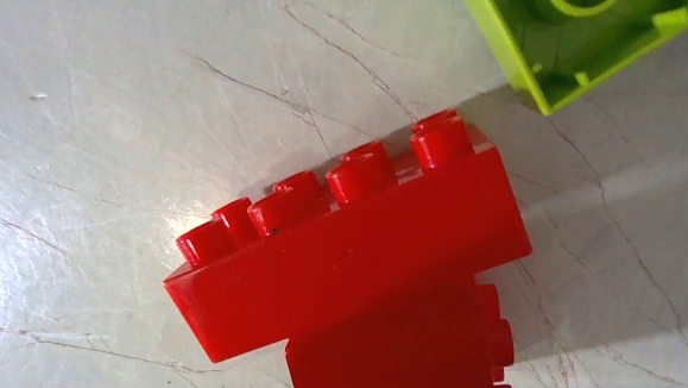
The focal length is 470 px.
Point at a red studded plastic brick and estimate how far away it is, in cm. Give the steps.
Location: (283, 266)
Opposite edges: (172, 298), (505, 176)
Span in pixels = sqrt((505 - 172)^2 + (298 - 176)^2) = 355 px
Physical span: about 6.3 cm
Distance from the camera = focal length * physical span / span in pixels = 470 * 6.3 / 355 = 8.3 cm
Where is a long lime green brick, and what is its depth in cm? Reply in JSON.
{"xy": [626, 14], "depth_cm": 8.4}
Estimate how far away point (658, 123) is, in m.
0.097
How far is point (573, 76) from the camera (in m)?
0.078
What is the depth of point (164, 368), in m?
0.132
